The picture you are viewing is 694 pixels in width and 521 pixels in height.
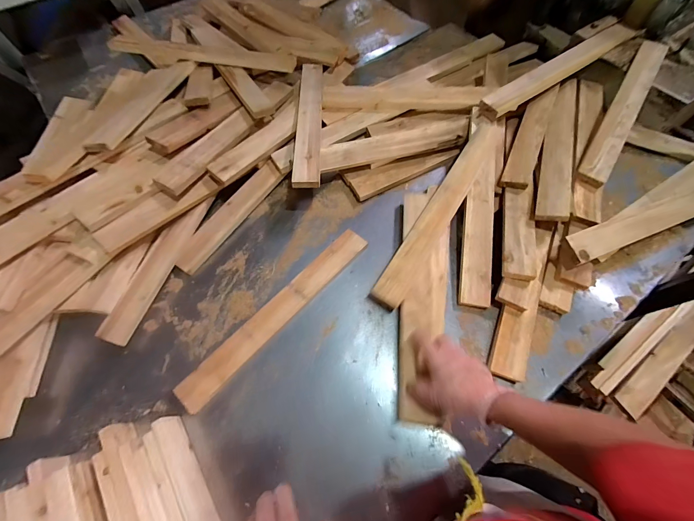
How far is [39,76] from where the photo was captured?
1034 mm

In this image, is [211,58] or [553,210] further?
[211,58]

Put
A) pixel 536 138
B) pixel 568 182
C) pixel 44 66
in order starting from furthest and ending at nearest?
pixel 44 66 > pixel 536 138 > pixel 568 182

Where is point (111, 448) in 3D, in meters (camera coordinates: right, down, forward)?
(-0.379, 0.303, 0.492)

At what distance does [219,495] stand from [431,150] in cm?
86.6

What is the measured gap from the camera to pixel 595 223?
2.233 feet

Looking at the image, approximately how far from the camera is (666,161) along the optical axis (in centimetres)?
85.7

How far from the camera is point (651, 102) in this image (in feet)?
2.749

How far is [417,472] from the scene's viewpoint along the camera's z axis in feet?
1.700

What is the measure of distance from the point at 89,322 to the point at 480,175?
3.165ft

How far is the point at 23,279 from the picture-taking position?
58.4cm

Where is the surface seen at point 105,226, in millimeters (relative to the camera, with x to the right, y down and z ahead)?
(-496, -71, 626)

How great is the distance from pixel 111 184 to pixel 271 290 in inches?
16.17

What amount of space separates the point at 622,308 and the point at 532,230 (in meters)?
0.246

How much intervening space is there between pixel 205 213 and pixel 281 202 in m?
0.183

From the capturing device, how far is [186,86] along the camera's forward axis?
0.845 m

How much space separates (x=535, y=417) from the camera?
1.196 ft

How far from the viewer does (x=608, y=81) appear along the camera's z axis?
878 mm

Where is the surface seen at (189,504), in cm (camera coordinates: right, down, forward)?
(-23.8, 36.9, 46.2)

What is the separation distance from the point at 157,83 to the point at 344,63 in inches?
21.96

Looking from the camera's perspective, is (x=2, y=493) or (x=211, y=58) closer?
(x=2, y=493)

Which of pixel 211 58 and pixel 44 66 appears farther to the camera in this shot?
pixel 44 66

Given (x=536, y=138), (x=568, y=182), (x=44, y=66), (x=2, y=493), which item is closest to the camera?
(x=2, y=493)
